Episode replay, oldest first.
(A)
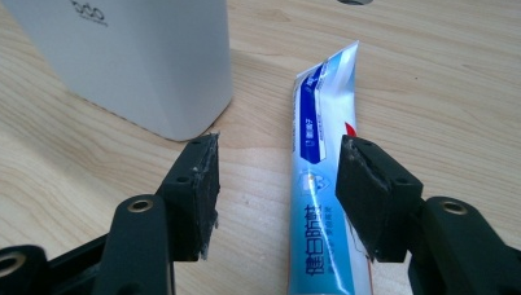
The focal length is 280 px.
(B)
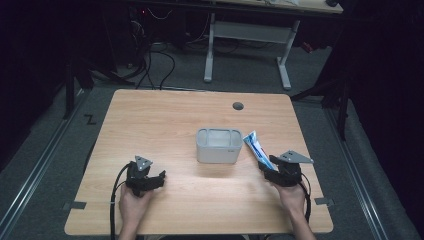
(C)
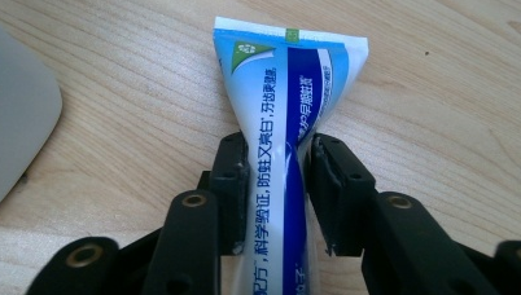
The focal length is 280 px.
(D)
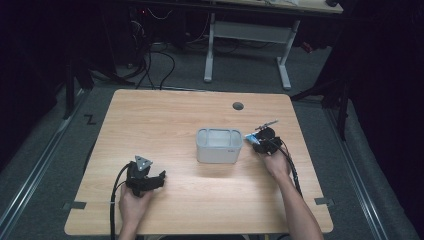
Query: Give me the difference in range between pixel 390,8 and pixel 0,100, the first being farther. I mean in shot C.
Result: 6.1 centimeters
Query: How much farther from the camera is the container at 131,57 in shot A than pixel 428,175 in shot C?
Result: 2.1 centimeters
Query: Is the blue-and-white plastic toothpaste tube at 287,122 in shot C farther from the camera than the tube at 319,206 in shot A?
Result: no
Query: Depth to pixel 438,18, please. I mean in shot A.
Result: 30.6 centimeters
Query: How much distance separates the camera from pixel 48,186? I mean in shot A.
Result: 18.3 centimeters
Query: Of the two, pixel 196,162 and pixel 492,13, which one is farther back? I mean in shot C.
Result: pixel 492,13
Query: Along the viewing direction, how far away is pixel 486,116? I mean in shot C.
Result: 13.3 centimeters
